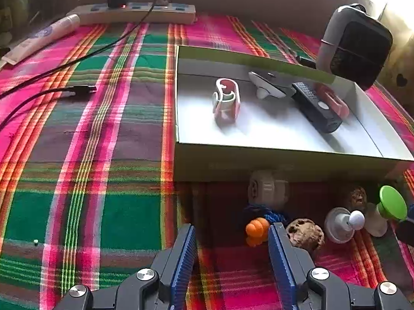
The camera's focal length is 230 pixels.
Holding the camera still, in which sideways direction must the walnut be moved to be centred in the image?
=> left
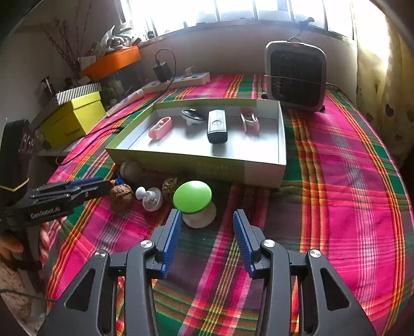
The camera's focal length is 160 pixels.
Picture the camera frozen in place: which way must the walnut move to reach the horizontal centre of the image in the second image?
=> right
